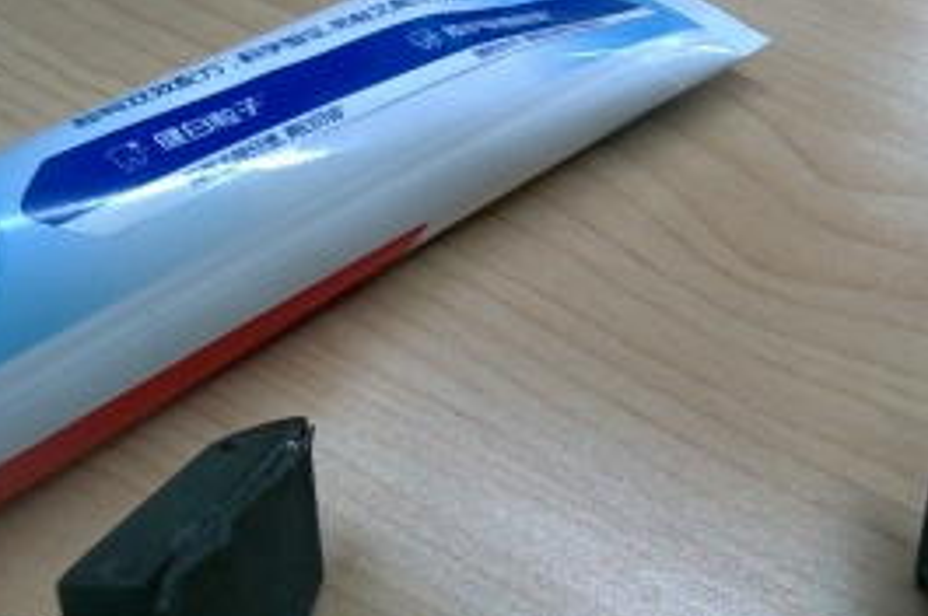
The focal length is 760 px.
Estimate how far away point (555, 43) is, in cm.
12.8
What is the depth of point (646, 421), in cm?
11.5
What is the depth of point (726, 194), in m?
0.136
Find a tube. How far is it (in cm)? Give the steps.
Pixel: (211, 190)
Edges: (145, 86), (289, 326)
Size in the image = √((289 - 145)² + (326 - 86)²) = 280 px
Physical size ≈ 3.8 cm
Depth = focal length × physical size / size in the image = 760 × 3.8 / 280 = 10.3 cm
